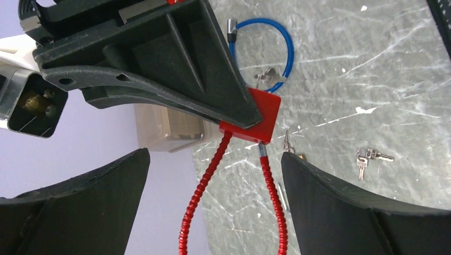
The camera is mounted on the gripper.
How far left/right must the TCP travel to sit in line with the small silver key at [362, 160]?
right 24.8 centimeters

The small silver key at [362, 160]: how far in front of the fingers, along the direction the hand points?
13.3 centimeters

